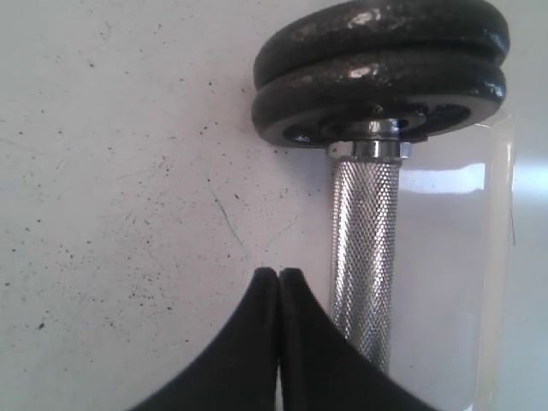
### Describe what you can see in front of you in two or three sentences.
A dumbbell with two glossy black round weights at its visible end and a textured silver handle lies on a pale, speckled surface. A pale, translucent strip runs along the right side. My dark, pointed gripper tip reaches in from the bottom of the view.

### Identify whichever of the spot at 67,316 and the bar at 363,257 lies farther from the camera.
The bar at 363,257.

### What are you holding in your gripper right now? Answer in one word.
Nothing

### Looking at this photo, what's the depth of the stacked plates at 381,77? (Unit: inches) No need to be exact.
5 inches.

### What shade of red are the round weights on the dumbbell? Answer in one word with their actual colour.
Black

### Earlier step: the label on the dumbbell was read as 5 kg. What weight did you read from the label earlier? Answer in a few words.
5 kg

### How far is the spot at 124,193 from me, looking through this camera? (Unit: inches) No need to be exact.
6 inches.

